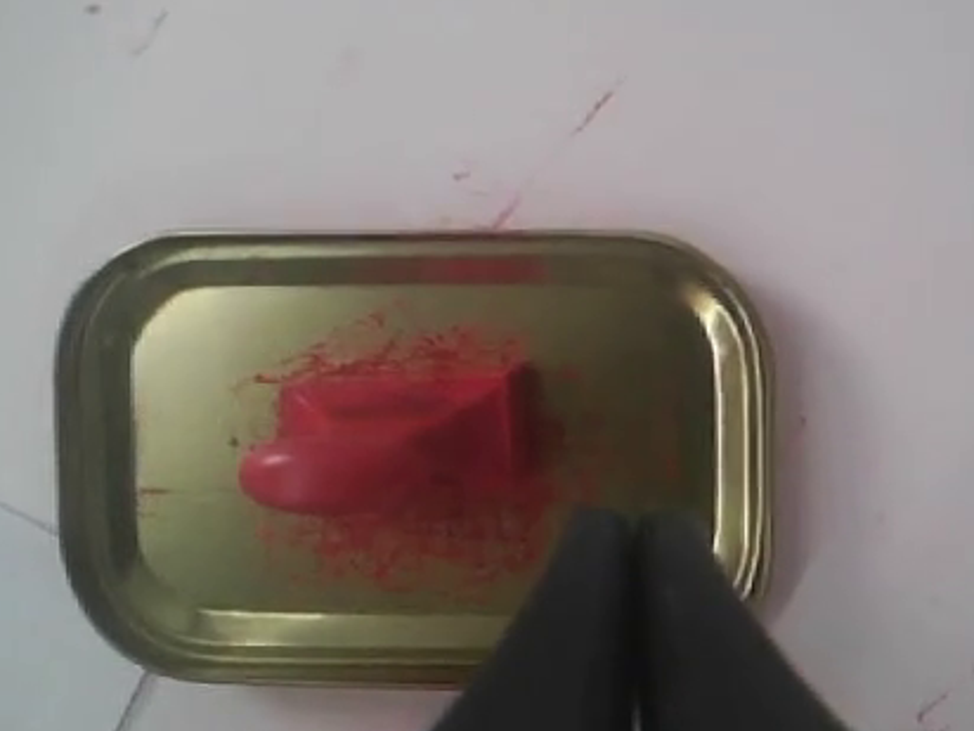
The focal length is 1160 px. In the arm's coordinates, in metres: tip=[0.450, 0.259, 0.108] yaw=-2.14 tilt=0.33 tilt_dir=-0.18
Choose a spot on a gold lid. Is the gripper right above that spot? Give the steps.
Gold lid: at (663, 334)
Where the gripper would land: (675, 485)
Offset right in the image ~ -0.003 m
Offset up in the image ~ 0.028 m
Image right, in the arm's axes = (cos(yaw), sin(yaw)) = (cos(-2.14), sin(-2.14)) = (-0.539, -0.842)
Image up, in the arm's axes = (-sin(yaw), cos(yaw)) = (0.842, -0.539)
Move = offset right * image right + offset up * image up = -0.003 * (-0.539, -0.842) + 0.028 * (0.842, -0.539) = (0.025, -0.013) m
Goal = tip + move = (0.450, 0.259) + (0.025, -0.013) = (0.475, 0.246) m
Length of the move = sqrt(0.025**2 + (-0.013)**2) = 0.028 m
Lined up (within 0.02 m)? 0.028 >= 0.02, so no
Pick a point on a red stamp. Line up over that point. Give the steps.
Red stamp: at (391, 436)
Where the gripper would land: (675, 485)
Offset right in the image ~ -0.054 m
Offset up in the image ~ 0.007 m
Image right, in the arm's axes = (cos(yaw), sin(yaw)) = (cos(-2.14), sin(-2.14)) = (-0.539, -0.842)
Image up, in the arm's axes = (-sin(yaw), cos(yaw)) = (0.842, -0.539)
Move = offset right * image right + offset up * image up = -0.054 * (-0.539, -0.842) + 0.007 * (0.842, -0.539) = (0.035, 0.042) m
Goal = tip + move = (0.450, 0.259) + (0.035, 0.042) = (0.485, 0.301) m
Length of the move = sqrt(0.035**2 + 0.042**2) = 0.055 m
Lined up to begin with (within 0.02 m)? 0.055 >= 0.02, so no
